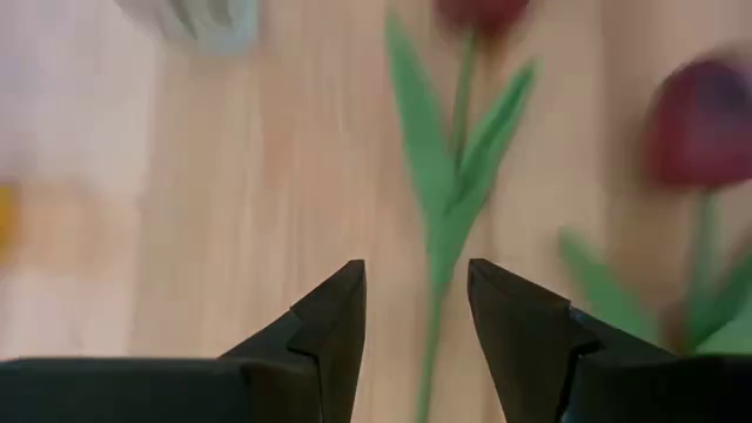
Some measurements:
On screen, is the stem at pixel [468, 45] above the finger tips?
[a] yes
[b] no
a
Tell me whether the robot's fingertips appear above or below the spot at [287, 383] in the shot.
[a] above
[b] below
a
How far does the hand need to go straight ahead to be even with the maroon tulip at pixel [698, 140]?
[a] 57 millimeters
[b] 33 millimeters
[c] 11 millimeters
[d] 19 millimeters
b
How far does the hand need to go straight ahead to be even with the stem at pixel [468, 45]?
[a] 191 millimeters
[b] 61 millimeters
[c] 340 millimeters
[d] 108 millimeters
d
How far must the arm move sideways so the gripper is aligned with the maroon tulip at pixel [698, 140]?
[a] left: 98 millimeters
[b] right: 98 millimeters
b
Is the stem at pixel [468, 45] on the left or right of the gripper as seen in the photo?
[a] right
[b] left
a
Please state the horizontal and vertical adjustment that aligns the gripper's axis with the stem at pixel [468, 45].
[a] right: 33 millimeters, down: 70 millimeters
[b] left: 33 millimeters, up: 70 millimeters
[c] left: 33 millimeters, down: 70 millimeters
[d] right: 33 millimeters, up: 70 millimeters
d
